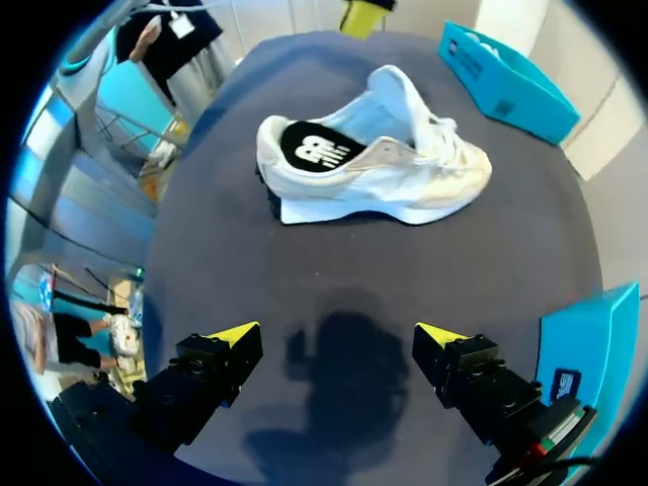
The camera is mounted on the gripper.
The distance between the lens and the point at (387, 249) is 24.5cm.
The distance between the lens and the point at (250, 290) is 24.1cm.
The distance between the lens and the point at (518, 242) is 23.5cm.
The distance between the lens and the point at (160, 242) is 26.9cm.
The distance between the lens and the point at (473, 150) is 20.7cm.
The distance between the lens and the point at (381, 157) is 16.5cm.
